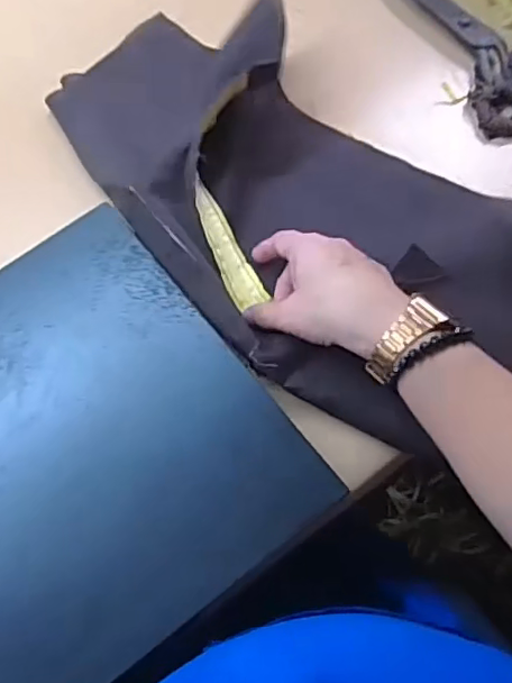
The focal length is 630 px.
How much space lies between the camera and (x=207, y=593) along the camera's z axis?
0.40m

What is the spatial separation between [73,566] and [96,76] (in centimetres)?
42.5

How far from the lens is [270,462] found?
42.7cm

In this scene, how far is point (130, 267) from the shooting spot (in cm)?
49.0

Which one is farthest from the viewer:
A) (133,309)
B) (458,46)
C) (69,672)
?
(458,46)

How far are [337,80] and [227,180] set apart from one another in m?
0.15

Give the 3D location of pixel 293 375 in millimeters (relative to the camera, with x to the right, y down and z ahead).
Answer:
(26, 25, 448)

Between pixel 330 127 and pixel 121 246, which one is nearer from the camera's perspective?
pixel 121 246

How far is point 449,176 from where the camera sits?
54.7 cm

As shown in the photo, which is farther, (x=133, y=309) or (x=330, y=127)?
(x=330, y=127)

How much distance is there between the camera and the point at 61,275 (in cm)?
49.0

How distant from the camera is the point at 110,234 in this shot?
19.97 inches

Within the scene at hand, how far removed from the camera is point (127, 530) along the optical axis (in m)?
0.42

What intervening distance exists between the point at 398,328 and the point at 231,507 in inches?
6.33

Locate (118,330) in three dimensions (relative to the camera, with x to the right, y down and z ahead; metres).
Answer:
(-0.102, -0.007, 0.462)

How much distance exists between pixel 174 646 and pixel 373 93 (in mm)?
479

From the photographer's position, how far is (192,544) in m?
0.41

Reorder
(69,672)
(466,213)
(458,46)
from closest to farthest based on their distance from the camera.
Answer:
(69,672)
(466,213)
(458,46)

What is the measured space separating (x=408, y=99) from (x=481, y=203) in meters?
0.12

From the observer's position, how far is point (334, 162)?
551 mm

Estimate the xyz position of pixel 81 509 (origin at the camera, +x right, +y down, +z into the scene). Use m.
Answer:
(-0.120, 0.115, 0.420)

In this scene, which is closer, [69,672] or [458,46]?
[69,672]

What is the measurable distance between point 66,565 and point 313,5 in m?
0.54
